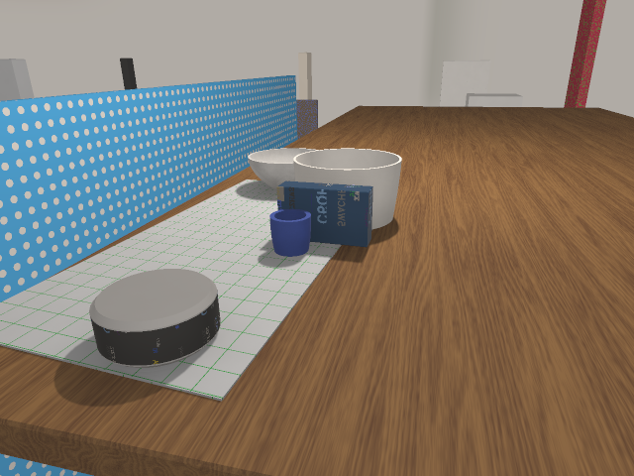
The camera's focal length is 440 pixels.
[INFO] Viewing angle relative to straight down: 69°
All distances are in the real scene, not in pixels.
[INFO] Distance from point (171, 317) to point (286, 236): 0.180 m
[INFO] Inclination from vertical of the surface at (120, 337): 0°
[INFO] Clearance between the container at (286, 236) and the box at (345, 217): 0.005 m
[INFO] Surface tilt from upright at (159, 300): 90°
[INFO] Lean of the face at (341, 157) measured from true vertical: 3°
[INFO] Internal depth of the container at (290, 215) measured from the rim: 0.034 m
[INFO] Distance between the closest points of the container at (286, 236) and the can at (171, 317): 0.115 m
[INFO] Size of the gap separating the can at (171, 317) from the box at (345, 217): 0.159 m
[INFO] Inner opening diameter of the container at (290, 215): 0.033 m
